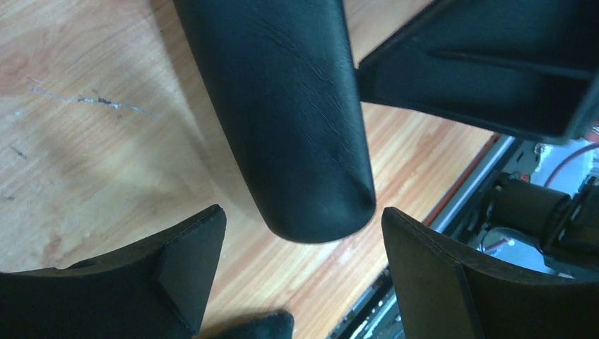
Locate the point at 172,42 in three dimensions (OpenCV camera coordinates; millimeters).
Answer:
(-57, -56, 130)

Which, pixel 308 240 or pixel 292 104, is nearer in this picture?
pixel 292 104

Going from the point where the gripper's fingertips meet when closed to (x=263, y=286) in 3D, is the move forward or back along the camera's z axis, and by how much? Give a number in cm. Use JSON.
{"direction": "forward", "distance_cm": 5.0}

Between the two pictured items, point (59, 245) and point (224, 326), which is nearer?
point (59, 245)

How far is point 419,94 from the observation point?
4.76 inches

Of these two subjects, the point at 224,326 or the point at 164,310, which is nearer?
the point at 164,310

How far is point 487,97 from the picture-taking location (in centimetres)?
11.3

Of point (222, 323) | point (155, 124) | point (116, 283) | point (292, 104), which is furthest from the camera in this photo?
point (222, 323)

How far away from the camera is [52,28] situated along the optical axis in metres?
0.108

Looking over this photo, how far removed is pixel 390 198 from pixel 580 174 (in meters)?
0.460

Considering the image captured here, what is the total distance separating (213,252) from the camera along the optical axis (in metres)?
0.130

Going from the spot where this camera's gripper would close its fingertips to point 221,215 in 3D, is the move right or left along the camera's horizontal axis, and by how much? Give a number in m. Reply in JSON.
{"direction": "left", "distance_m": 0.038}

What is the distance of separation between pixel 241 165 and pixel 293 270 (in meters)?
0.104

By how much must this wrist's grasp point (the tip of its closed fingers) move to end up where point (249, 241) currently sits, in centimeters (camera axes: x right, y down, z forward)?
(-3.3, 2.3, 3.4)

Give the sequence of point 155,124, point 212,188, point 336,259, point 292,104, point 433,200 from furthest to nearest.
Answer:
point 433,200 > point 336,259 > point 212,188 > point 155,124 > point 292,104

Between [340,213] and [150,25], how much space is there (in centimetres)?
11.2

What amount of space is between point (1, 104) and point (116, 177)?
0.045m

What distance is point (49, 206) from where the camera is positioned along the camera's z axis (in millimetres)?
123

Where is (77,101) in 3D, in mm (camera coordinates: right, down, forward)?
(-89, -28, 118)

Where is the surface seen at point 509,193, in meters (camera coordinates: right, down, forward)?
(0.215, 0.022, 0.318)

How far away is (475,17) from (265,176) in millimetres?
97

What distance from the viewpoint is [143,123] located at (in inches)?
5.23

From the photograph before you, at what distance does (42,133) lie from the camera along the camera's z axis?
0.115 m

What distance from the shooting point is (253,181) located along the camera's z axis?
0.450 feet

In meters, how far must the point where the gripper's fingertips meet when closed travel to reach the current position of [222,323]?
0.101

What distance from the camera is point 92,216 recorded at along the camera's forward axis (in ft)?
0.435

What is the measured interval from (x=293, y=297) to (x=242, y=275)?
51mm
